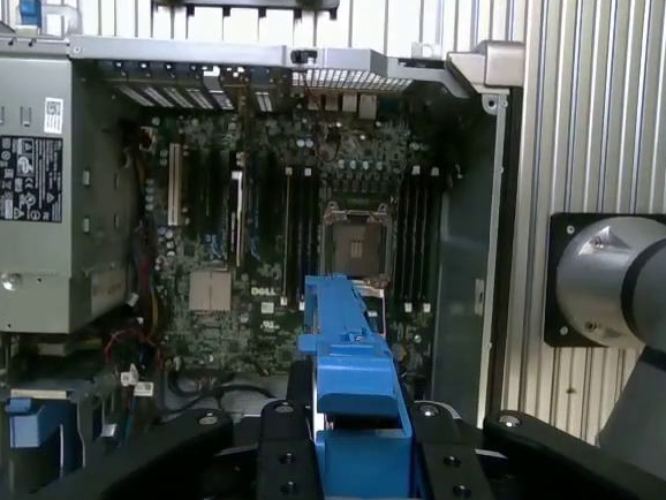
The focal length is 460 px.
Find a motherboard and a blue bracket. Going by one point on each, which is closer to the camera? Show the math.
Motherboard: pixel (263, 202), depth ≈ 49.9 cm
Blue bracket: pixel (365, 463), depth ≈ 10.5 cm
Compare the depths: 10.5 < 49.9
Closer to the camera: blue bracket
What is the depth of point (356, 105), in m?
0.469
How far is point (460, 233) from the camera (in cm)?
45.6
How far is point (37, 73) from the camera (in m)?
0.341
